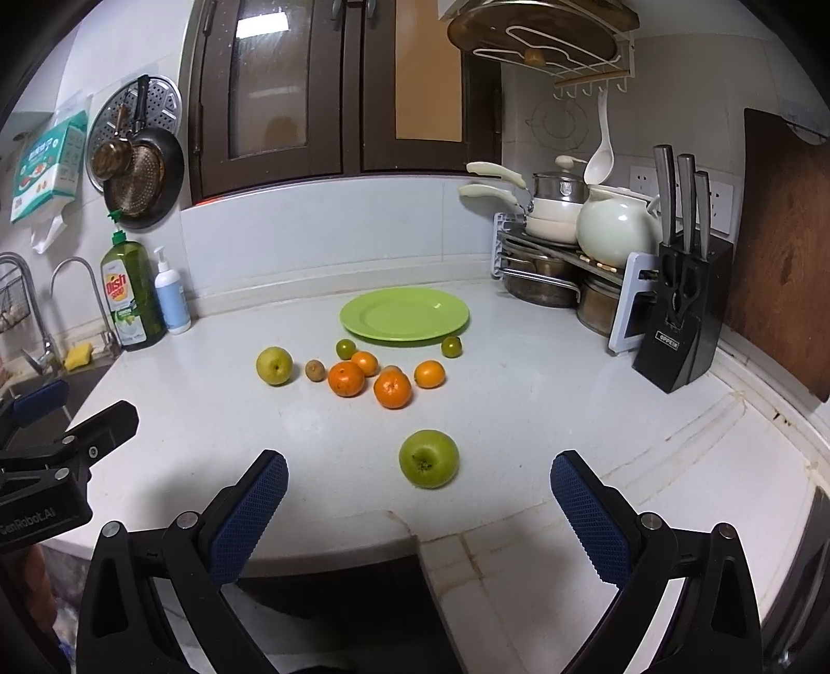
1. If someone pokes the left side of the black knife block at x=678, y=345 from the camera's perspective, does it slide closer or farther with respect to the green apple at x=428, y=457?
farther
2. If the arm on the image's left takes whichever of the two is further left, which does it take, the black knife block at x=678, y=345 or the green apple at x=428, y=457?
the green apple
